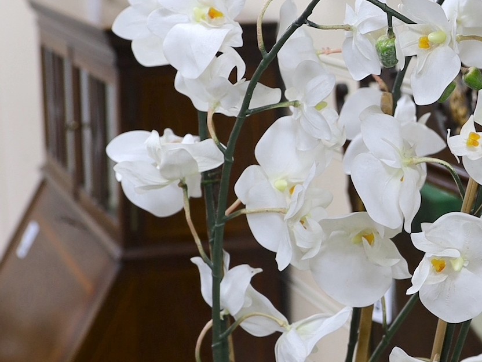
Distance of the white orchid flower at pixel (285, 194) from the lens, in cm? 100.3
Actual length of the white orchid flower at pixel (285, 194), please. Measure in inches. 3.4
